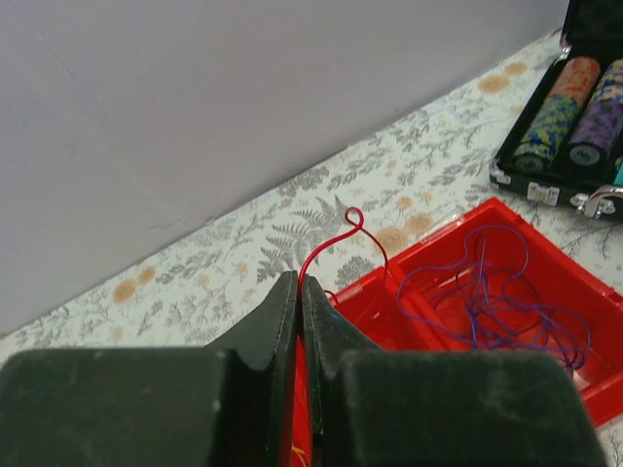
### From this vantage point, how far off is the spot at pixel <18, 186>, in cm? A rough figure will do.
roughly 43 cm

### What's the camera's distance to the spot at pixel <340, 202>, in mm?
roughly 509 mm

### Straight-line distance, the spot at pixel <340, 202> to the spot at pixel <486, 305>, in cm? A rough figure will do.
roughly 22 cm

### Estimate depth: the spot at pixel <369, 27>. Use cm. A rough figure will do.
roughly 45 cm

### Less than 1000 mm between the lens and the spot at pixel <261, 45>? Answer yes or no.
yes

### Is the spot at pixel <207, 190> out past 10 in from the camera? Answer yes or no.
yes

